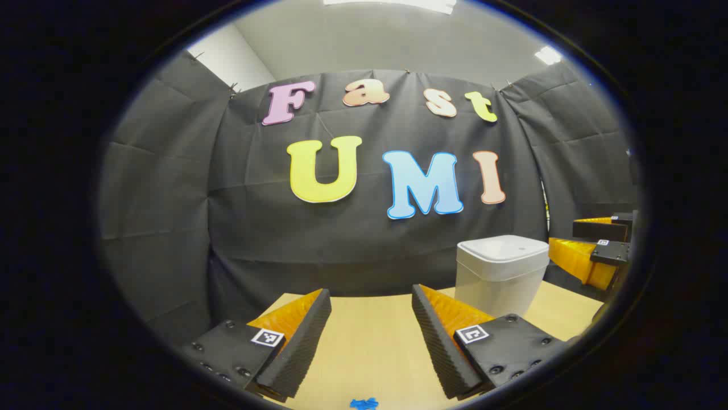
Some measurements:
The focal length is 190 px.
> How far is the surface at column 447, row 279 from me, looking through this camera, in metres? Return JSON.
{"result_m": 0.750}
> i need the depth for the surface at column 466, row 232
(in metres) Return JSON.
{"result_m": 0.780}
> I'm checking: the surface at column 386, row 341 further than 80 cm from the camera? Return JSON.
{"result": false}
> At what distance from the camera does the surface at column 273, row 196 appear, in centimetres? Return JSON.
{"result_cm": 75.9}
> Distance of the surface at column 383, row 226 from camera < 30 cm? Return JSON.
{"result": false}
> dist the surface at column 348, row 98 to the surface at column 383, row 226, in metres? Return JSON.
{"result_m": 0.793}
